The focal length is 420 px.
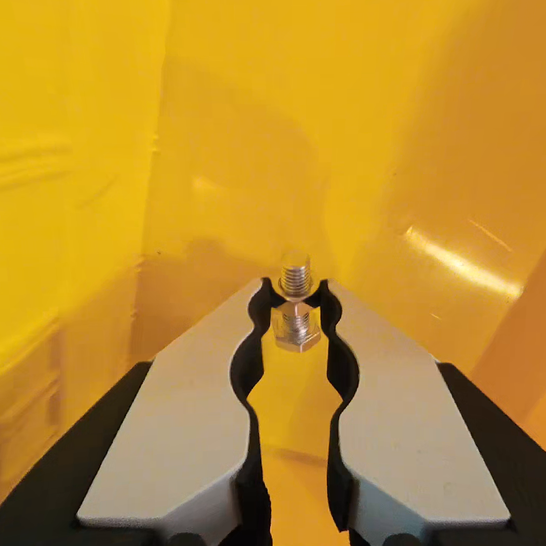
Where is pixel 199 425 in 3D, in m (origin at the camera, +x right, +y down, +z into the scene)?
(-0.014, 0.030, 0.078)

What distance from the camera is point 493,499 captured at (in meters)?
0.060

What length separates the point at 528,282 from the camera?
0.528ft

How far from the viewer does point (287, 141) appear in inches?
5.92

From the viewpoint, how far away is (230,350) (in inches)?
3.88

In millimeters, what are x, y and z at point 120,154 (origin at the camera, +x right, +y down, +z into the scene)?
(-46, -35, 137)

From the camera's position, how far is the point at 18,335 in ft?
0.368

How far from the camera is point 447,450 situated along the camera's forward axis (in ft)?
0.228

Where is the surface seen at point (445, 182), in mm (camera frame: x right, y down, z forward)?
(62, -31, 150)

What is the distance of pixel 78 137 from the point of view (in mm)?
113

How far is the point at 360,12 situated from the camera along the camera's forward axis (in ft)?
0.445

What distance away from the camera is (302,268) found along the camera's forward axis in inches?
5.09
